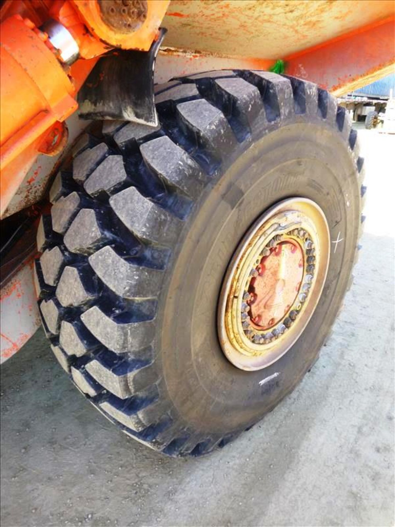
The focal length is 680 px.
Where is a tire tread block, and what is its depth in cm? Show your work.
Location: (125, 275)
Edge pixels: (89, 257), (159, 291)
Size in pixels = sqrt((159 - 89)**2 + (291 - 257)**2) = 78 px
Real size ~ 26.8 cm
Depth = focal length * real size / size in pixels = 680 * 26.8 / 78 = 233.6 cm
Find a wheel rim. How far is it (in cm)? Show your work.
Location: (273, 283)
Edge pixels: (239, 367), (307, 199)
Size in pixels = sqrt((307 - 239)**2 + (367 - 199)**2) = 181 px
Real size ~ 78.1 cm
Depth = focal length * real size / size in pixels = 680 * 78.1 / 181 = 293.4 cm
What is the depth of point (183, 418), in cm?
273.8
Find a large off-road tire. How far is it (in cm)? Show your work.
Location: (183, 250)
Edge pixels: (109, 418), (273, 73)
Size in pixels = sqrt((273 - 109)**2 + (418 - 73)**2) = 382 px
Real size ~ 140.7 cm
Depth = focal length * real size / size in pixels = 680 * 140.7 / 382 = 250.5 cm
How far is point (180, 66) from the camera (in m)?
2.889
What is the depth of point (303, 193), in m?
2.949
